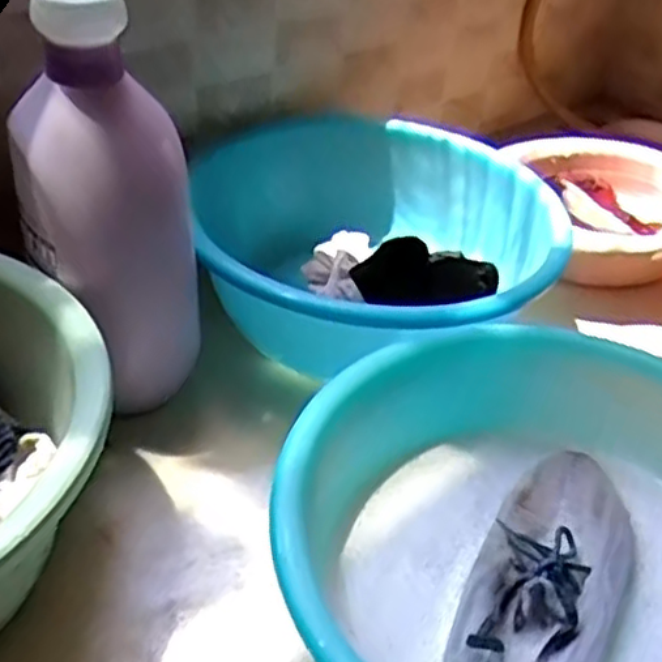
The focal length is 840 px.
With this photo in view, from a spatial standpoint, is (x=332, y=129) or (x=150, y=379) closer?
(x=150, y=379)

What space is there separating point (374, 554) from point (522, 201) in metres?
0.420

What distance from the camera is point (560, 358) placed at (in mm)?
662

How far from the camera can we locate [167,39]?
782mm

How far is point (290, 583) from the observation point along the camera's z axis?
18.44 inches

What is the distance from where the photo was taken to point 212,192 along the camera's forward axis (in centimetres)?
85.9

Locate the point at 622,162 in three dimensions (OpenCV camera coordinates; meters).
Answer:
(0.364, -0.211, 1.031)

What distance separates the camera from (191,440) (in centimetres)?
72.1

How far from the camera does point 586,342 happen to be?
65.9 centimetres

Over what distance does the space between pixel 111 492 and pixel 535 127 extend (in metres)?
0.853

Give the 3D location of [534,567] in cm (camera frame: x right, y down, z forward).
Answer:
(14.1, 16.3, 57.5)

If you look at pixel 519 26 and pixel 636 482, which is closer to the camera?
pixel 636 482

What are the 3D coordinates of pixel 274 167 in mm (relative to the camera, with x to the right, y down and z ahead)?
(-61, -177, 911)

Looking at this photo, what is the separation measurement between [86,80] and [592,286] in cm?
59.8

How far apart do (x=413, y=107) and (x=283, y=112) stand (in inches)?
10.48

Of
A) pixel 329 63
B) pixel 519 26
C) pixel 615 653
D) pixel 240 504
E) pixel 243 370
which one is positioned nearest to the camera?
pixel 615 653

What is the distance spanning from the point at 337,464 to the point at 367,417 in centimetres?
4.6

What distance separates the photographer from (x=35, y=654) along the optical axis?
0.561m

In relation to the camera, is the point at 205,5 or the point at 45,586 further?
the point at 205,5

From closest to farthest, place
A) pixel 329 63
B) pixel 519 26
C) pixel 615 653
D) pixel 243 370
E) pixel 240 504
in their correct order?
pixel 615 653 → pixel 240 504 → pixel 243 370 → pixel 329 63 → pixel 519 26

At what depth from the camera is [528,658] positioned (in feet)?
1.746

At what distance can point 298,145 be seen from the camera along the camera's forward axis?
93.1 cm

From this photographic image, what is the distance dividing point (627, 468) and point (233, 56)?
55.1 centimetres
